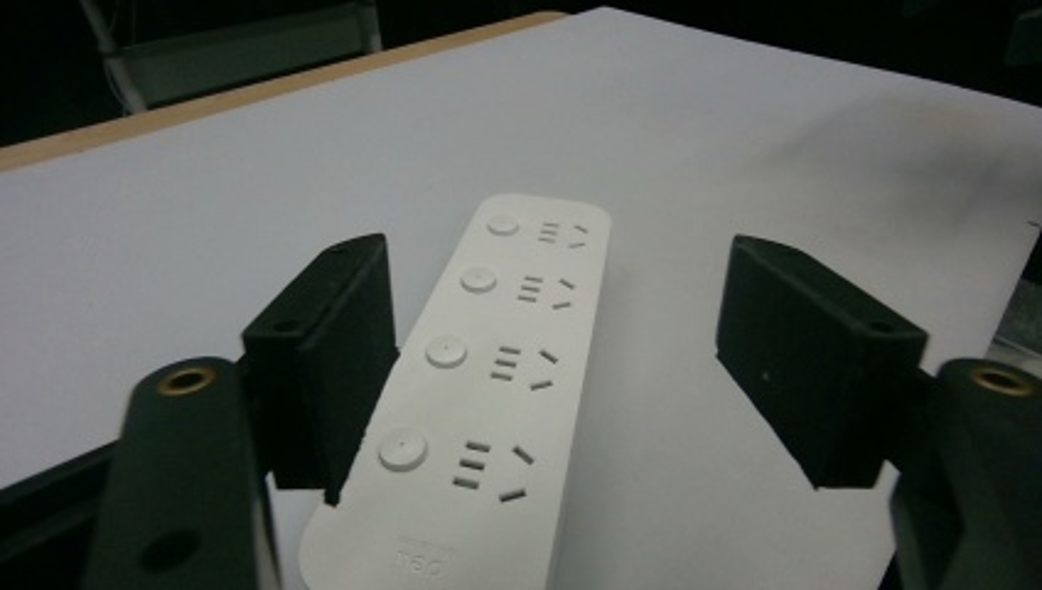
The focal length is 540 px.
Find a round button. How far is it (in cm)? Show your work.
Pixel: (404, 446)
Endpoints: (379, 449), (426, 449)
Apparent size = 426 - 379 = 47 px
True size: about 1.5 cm
Distance from the camera = focal length * true size / apparent size = 540 * 1.5 / 47 = 17.2 cm
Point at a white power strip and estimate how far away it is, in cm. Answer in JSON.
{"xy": [443, 522], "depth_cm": 15.2}
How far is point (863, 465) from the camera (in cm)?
7.9
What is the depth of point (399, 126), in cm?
43.0
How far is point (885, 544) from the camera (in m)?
0.18
